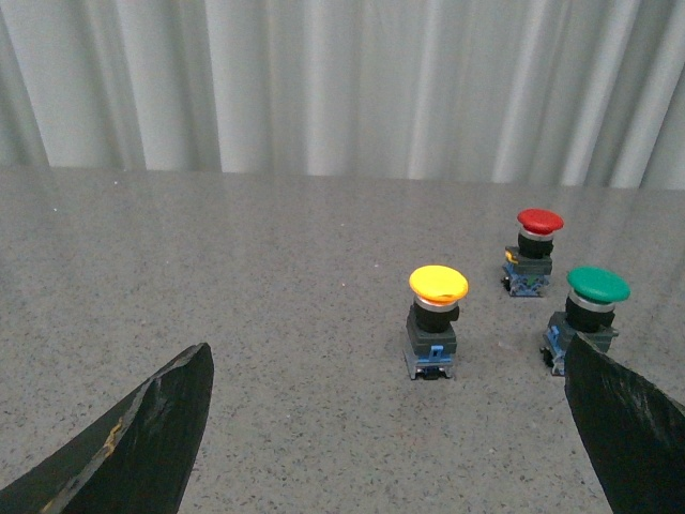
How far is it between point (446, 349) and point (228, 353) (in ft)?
0.530

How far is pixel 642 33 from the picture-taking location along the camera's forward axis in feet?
1.941

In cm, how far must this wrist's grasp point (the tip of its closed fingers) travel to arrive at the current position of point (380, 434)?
18.4

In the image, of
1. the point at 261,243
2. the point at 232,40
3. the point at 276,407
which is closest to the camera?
the point at 276,407

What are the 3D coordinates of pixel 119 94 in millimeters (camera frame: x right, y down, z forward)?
(-357, -270, 678)

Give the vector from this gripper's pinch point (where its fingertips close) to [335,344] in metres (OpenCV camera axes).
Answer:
(-0.014, 0.042, 0.235)

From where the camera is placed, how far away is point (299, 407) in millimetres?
281

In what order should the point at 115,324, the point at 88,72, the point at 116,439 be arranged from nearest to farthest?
the point at 116,439, the point at 115,324, the point at 88,72

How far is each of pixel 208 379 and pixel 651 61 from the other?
76.2cm

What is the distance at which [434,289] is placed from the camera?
277 millimetres

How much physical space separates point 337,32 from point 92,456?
64.9cm

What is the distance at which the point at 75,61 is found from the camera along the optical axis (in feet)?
2.136

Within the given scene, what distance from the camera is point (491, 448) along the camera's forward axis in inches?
10.11

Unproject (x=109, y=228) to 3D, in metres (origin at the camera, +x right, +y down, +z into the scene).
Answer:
(-0.280, -0.042, 0.511)

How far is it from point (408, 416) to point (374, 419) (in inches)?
0.90

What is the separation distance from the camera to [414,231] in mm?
517

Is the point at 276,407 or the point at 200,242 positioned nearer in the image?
the point at 276,407

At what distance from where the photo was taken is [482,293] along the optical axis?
15.86 inches

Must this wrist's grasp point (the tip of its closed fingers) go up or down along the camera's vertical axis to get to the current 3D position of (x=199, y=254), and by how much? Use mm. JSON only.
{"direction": "up", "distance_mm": 31}

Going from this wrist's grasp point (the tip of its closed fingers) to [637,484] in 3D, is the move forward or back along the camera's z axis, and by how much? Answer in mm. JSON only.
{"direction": "back", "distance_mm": 24}

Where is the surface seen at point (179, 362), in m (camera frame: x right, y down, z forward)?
(-0.033, 0.020, 0.086)

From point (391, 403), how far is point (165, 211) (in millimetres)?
414

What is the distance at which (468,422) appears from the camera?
0.273 meters

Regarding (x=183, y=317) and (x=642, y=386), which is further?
(x=183, y=317)

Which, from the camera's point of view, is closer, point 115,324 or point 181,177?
point 115,324

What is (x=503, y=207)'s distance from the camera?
597 mm

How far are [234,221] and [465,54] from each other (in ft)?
1.351
